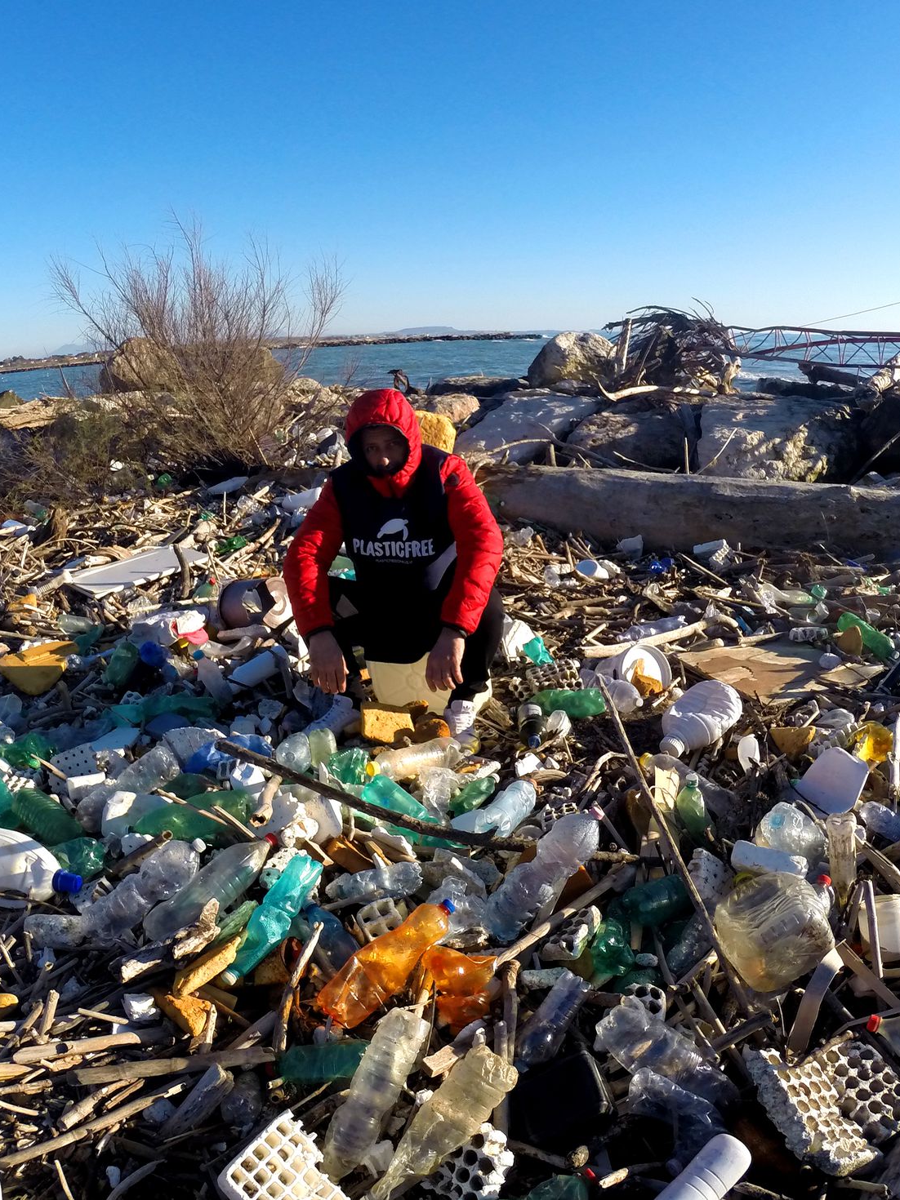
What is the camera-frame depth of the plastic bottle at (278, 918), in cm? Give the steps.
Edge pixels: (308, 856), (229, 984)
True size across the view: about 44.7 cm
Size in the image = sqrt((308 - 229)^2 + (984 - 856)^2) = 150 px
Focal length: about 860 px
Depth = focal length * true size / size in the image = 860 * 44.7 / 150 = 256.3 cm
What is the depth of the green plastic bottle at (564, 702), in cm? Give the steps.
Edge pixels: (529, 701), (604, 699)
True size across the view: about 32.5 cm
Size in the image = sqrt((604 - 529)^2 + (701 - 699)^2) = 75 px
Depth = focal length * true size / size in the image = 860 * 32.5 / 75 = 372.7 cm
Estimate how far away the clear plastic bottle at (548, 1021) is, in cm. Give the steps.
Edge pixels: (575, 974), (523, 1071)
True size across the view: about 29.3 cm
Size in the image = sqrt((575 - 523)^2 + (1071 - 974)^2) = 110 px
Depth = focal length * true size / size in the image = 860 * 29.3 / 110 = 229.1 cm
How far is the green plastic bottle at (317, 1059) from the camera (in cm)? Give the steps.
Edge pixels: (277, 1068), (361, 1057)
True size across the view: about 21.5 cm
Size in the image = sqrt((361 - 277)^2 + (1068 - 1057)^2) = 85 px
Depth = focal length * true size / size in the image = 860 * 21.5 / 85 = 217.5 cm
